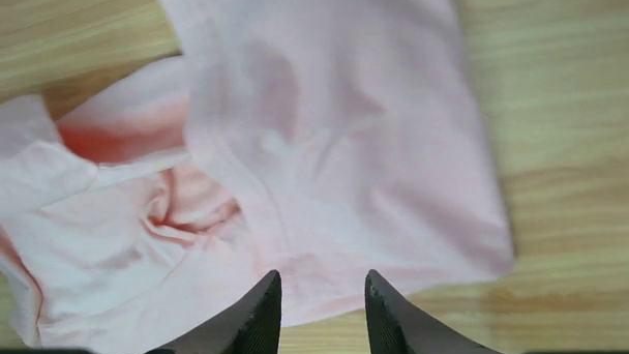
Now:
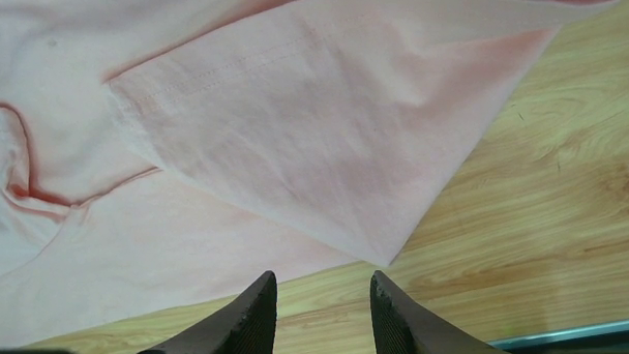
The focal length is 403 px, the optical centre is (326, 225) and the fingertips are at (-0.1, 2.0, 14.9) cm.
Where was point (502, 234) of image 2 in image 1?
[603, 259]
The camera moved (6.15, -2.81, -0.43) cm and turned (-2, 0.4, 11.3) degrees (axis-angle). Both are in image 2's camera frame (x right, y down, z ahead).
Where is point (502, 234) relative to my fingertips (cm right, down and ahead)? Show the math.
Match in image 1: (603, 259)
Lens distortion: small
Corrected for the turn = (603, 259) rotated by (2, -0.4, -11.3) degrees = (599, 190)
Parallax in x = 599 - 502 = 97 px
Pixels from centre = 599 - 326 = 273 px
Depth = (focal length * move right - pixels from centre * move ahead) / parallax = (403 * 6.15 - 273 * (-0.43)) / 97 = (2478.45 - (-117.39)) / 97 = 2595.84 / 97 = 26.8 cm
Right of the camera = (x - centre x) * depth / focal length = (502 - 326) * 26.8 / 403 = 11.7 cm
Down from the camera = (y - centre y) * depth / focal length = (234 - 225) * 26.8 / 403 = 0.6 cm
Offset = (right, down, depth) - fingertips = (11.7, 0.6, 26.8) - (-0.1, 2.0, 14.9) = (11.8, -1.4, 11.9) cm
If I closed now, would that point be between the fingertips? no
